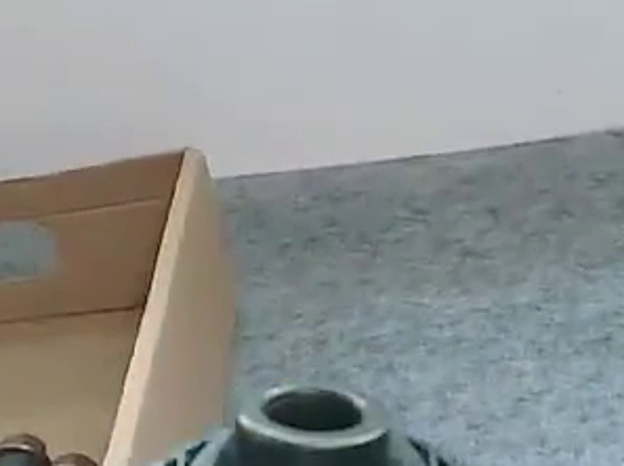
The range from the camera to point <566, 99> is 17.7 inches.
The vector from point <34, 162> to point <566, 99> has a length of 10.4 inches.
The z-distance from the camera to point <375, 343> is 14.2 inches.
